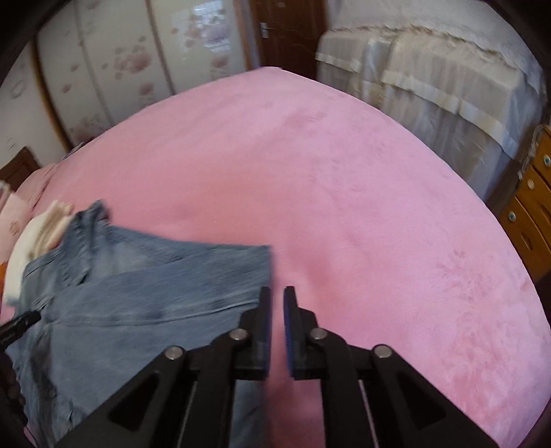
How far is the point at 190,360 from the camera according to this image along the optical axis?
0.219 feet

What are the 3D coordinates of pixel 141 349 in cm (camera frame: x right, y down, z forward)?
(-13.5, 11.1, 15.6)

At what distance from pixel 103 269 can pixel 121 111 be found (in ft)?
6.527

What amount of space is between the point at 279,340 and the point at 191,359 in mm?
99

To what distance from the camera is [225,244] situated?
221 millimetres

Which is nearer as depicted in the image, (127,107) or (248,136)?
(248,136)

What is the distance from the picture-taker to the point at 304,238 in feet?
0.683

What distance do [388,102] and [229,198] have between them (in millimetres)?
964

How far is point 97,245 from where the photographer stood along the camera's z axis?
0.243m

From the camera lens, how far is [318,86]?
54.3 centimetres

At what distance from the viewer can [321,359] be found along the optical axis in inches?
2.75

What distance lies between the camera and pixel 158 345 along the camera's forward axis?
15.8 cm

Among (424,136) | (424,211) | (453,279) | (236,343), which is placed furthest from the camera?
(424,136)

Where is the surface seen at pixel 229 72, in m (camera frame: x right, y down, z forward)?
(-0.404, -1.408, 1.366)

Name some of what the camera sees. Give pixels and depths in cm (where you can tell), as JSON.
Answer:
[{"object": "wooden drawer chest", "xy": [530, 200]}, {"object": "jacket", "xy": [137, 292], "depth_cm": 19.8}, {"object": "covered sofa", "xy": [447, 79]}, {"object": "wardrobe", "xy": [121, 61]}]

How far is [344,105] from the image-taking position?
41.4 centimetres

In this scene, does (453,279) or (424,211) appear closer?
(453,279)

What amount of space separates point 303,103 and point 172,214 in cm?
40.4
